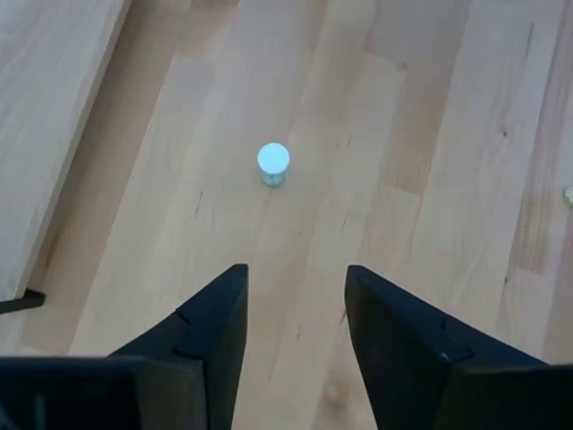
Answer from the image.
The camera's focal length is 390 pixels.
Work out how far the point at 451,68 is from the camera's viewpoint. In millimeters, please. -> Maybe 409 mm.
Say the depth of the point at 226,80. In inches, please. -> About 15.6 in from the camera.
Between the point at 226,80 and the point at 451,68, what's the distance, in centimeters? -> Around 23.2 cm.
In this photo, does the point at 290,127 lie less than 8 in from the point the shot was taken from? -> nope
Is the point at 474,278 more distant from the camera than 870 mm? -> nope
